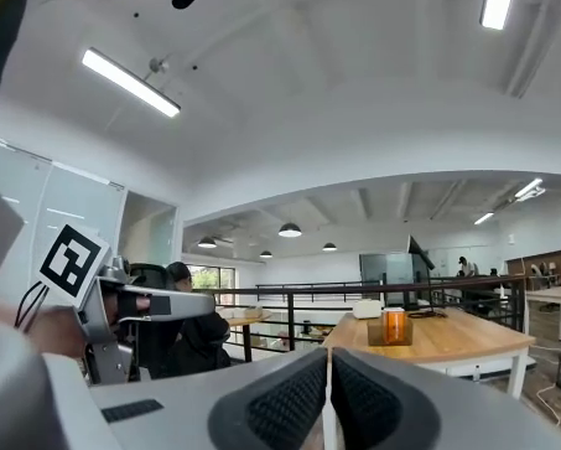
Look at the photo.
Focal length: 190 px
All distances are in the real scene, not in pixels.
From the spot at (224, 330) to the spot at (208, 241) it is 4.77 m.
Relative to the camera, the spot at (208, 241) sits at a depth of 5.54 m.
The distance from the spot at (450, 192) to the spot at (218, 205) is 5.28 m.
